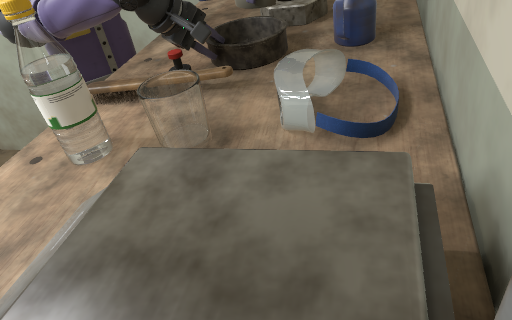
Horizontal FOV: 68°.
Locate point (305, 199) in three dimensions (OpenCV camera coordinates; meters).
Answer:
(0.033, 0.026, 0.251)

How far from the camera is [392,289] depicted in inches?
7.46

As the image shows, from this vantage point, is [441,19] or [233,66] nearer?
[441,19]

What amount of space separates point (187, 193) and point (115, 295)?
86 millimetres

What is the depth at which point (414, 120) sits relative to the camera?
19.10 inches

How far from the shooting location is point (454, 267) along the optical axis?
31.0 cm

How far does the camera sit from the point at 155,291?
0.212 metres

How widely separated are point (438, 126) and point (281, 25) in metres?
0.392

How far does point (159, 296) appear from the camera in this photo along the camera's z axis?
0.684ft

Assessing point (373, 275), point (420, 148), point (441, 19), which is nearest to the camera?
point (373, 275)

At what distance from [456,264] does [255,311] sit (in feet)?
0.674

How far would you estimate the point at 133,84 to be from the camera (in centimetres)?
64.3

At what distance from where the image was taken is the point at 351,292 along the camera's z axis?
192 mm

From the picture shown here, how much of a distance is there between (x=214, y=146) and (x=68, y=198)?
194mm

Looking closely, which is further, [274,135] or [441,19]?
[441,19]

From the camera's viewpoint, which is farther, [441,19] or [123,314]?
[441,19]

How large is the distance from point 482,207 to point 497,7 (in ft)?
0.539

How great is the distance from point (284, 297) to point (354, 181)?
99 millimetres

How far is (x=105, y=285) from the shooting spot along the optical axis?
221mm

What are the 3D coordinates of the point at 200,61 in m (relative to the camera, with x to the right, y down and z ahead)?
(-0.113, -0.201, 0.771)

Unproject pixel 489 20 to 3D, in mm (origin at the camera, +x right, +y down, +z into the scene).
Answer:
(198, -118, 320)

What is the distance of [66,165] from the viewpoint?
53.4cm

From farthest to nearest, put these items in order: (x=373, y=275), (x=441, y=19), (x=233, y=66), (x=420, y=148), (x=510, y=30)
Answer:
(x=233, y=66) > (x=441, y=19) > (x=420, y=148) > (x=510, y=30) > (x=373, y=275)
